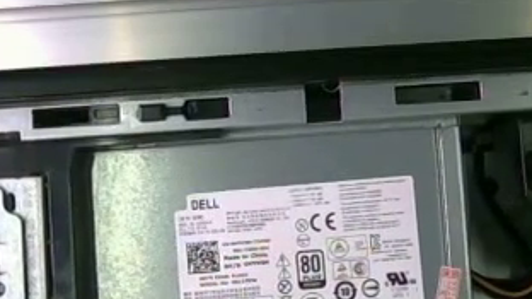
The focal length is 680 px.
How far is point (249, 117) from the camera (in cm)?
20.8
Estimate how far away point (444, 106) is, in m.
0.210
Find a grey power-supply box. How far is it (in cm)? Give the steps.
Pixel: (260, 257)
Edge pixels: (97, 267), (466, 240)
Size in pixels = sqrt((466 - 97)^2 + (267 - 240)^2) = 370 px
Actual size: about 11.8 cm
Depth = focal length * actual size / size in pixels = 680 * 11.8 / 370 = 21.7 cm
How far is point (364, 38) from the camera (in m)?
0.375
